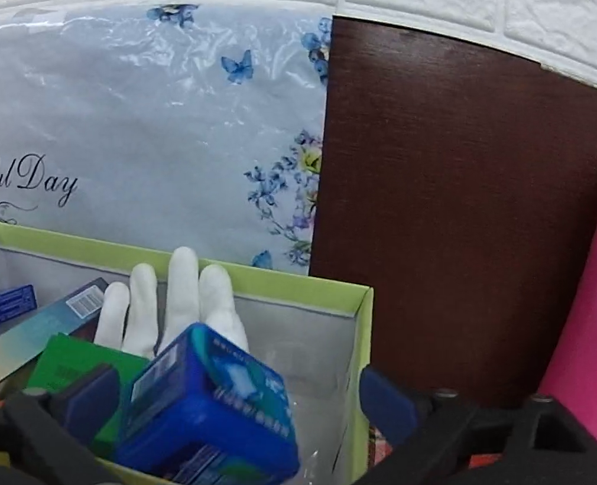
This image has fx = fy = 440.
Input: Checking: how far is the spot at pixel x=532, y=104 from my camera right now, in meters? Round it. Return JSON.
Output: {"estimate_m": 0.22}
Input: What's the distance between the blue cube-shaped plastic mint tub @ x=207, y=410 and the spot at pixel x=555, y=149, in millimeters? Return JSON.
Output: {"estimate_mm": 234}
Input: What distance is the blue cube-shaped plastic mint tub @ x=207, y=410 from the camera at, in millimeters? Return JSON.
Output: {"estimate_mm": 134}
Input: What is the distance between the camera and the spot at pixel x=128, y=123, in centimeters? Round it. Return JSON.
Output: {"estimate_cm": 25}
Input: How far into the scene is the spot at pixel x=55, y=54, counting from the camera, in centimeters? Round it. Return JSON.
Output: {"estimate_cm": 24}
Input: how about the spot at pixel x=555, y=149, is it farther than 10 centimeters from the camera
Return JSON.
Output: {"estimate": true}
